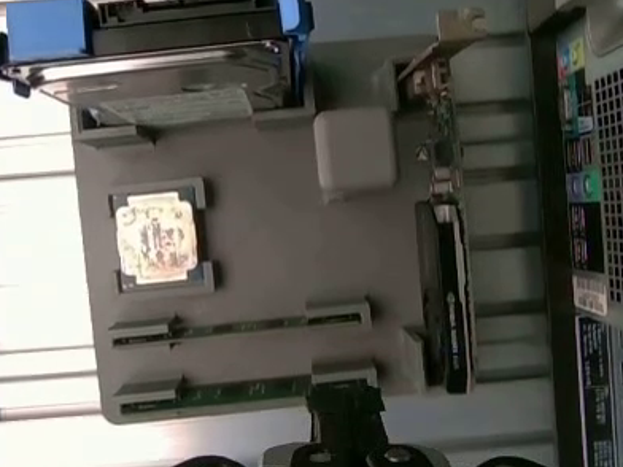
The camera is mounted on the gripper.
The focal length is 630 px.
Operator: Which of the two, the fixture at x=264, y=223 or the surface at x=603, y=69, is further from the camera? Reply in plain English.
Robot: The fixture at x=264, y=223 sits farther back.
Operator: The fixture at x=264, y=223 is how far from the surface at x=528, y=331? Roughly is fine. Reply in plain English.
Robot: Roughly 17 cm in a straight line.
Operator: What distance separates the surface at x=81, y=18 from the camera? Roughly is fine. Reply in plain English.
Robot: Roughly 21 cm.
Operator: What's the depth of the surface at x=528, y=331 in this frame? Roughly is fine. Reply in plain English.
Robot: Roughly 37 cm from the viewpoint.
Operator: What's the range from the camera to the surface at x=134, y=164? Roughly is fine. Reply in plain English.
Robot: Estimated at 36 cm.
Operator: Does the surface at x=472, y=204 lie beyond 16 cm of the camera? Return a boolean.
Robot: true
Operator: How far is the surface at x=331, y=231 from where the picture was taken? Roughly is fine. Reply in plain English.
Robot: 36 cm from the camera.
